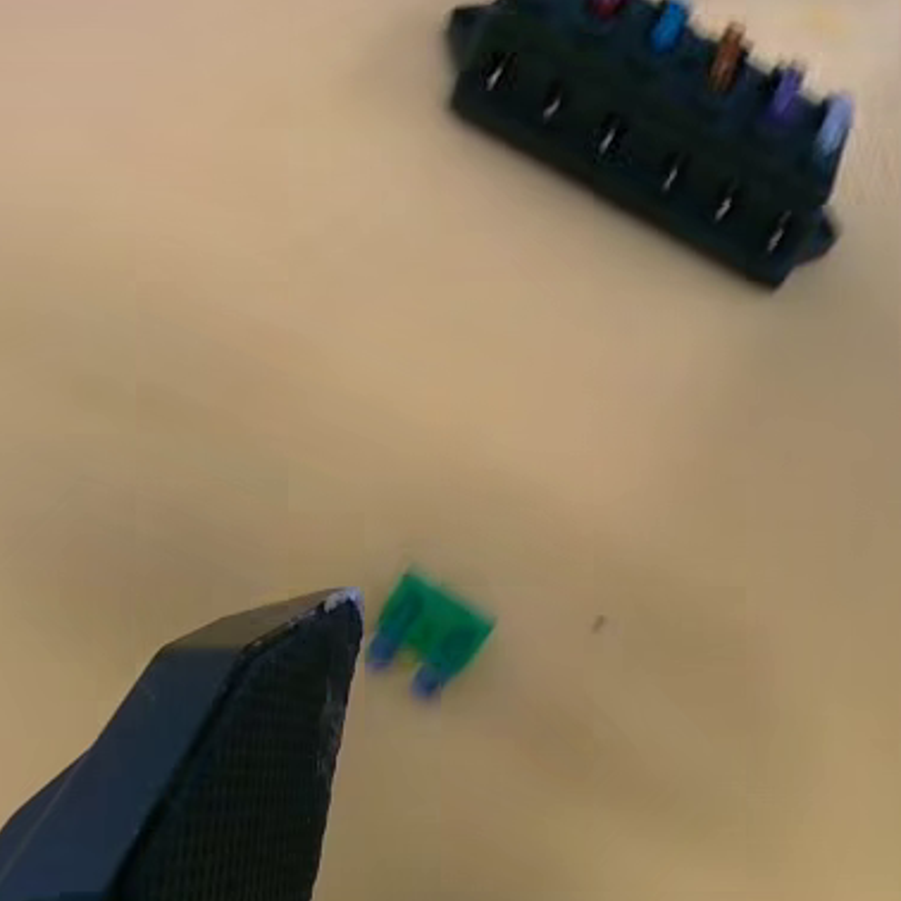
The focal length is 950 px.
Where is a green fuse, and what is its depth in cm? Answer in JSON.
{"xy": [425, 625], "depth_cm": 15.9}
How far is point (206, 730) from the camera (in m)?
0.065
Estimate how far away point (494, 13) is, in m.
0.212
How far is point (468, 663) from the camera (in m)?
0.167
